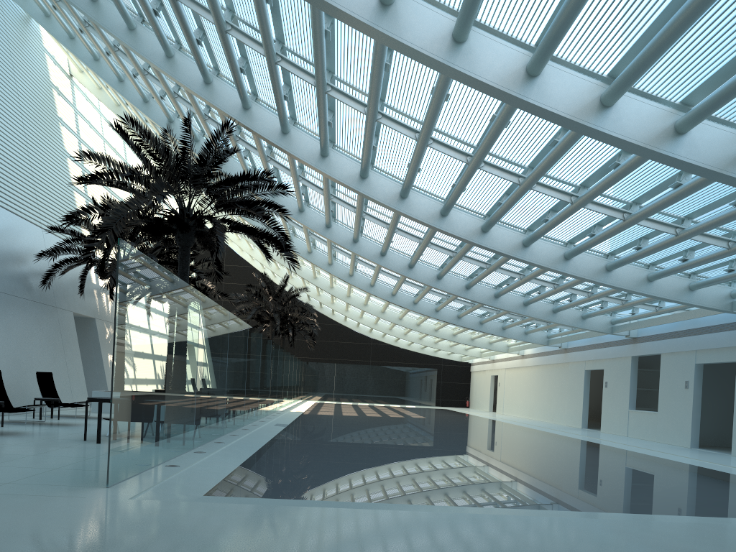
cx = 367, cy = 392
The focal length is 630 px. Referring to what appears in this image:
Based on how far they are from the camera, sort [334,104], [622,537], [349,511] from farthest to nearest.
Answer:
[334,104], [349,511], [622,537]

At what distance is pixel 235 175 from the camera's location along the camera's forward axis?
1322 cm

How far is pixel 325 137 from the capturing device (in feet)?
40.6

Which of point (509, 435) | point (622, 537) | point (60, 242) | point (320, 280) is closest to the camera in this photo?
point (622, 537)

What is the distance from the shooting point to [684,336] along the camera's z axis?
1728cm

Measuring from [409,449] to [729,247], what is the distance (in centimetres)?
687

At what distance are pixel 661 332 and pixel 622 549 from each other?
15231 mm

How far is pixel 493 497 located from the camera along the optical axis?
754 centimetres

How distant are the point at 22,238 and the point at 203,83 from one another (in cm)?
865

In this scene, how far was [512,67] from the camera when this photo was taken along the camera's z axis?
7.40 meters

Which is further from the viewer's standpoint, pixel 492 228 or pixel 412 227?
pixel 412 227

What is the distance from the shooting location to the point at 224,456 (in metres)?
10.0

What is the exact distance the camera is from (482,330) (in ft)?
85.0

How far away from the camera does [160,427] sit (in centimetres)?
852

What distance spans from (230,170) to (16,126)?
22.0ft

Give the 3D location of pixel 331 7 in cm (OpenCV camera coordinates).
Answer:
(-43, -451, 735)

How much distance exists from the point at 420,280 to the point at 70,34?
42.2ft

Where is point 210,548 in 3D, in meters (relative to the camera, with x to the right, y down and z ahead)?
(-1.13, 1.12, 4.48)

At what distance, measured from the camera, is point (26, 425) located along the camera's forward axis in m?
13.3

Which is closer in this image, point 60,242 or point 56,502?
point 56,502

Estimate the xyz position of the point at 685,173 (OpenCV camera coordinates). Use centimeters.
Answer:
(464, -320, 916)

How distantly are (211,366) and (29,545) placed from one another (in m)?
7.62

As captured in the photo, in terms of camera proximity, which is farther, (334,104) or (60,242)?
(60,242)
